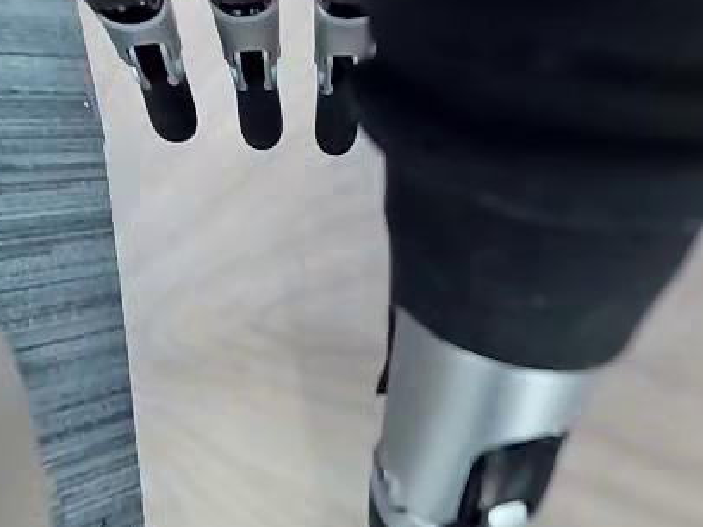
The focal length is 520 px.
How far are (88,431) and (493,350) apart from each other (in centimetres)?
62.3

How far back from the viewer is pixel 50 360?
22.08 inches

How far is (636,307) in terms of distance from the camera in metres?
0.071

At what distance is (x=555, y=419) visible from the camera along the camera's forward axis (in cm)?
7.2

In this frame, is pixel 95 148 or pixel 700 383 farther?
pixel 95 148

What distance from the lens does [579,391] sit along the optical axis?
7.4 cm

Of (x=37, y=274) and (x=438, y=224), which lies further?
(x=37, y=274)

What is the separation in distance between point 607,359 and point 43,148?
659 millimetres

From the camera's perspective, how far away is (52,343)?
56.4cm

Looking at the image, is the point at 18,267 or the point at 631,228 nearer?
the point at 631,228

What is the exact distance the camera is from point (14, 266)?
21.69 inches

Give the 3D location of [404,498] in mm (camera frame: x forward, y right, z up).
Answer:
(106, 10, -46)

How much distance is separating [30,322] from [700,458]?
0.594 metres

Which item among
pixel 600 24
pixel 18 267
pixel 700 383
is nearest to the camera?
pixel 600 24

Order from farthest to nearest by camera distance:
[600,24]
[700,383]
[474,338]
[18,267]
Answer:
[18,267] → [700,383] → [474,338] → [600,24]

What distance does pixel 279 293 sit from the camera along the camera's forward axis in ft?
1.114

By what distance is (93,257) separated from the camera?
600 mm

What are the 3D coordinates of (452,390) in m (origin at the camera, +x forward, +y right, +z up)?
(0.067, 0.012, -0.016)

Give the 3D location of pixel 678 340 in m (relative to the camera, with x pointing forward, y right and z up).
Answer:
(0.177, 0.105, -0.024)

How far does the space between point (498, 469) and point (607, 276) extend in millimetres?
30

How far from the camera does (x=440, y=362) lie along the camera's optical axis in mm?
65
